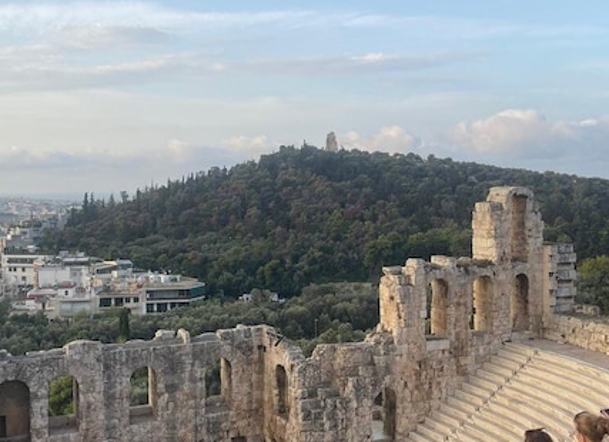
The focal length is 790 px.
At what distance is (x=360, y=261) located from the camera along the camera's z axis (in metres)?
57.2

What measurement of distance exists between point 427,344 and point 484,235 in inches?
157

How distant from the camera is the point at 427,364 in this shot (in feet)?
72.9

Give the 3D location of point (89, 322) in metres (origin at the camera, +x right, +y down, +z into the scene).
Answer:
(-11.02, 5.20, 41.14)

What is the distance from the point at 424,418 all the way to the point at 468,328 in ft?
9.47

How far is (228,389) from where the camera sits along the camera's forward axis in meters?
21.9

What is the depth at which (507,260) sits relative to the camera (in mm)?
23691

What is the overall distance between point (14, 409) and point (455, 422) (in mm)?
11188

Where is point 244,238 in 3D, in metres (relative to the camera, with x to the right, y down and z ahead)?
(-5.02, 1.47, 66.90)

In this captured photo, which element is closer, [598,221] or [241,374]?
[241,374]

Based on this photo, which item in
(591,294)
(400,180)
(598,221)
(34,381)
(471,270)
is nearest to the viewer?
(34,381)

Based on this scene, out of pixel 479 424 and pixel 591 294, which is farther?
pixel 591 294

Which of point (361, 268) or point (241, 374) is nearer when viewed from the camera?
point (241, 374)

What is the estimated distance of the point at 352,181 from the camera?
77193 millimetres

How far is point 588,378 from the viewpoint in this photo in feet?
64.2

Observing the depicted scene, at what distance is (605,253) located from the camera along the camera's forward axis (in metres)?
50.5

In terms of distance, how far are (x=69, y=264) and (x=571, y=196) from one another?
158 ft

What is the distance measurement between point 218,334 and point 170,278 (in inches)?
1600

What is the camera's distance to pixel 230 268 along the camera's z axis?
60.1m

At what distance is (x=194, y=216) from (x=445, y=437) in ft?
190

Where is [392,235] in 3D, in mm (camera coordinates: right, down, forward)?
(6325, 1049, 56491)

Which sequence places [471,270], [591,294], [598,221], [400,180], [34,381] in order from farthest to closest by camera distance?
[400,180]
[598,221]
[591,294]
[471,270]
[34,381]

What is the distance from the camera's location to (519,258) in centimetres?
2437
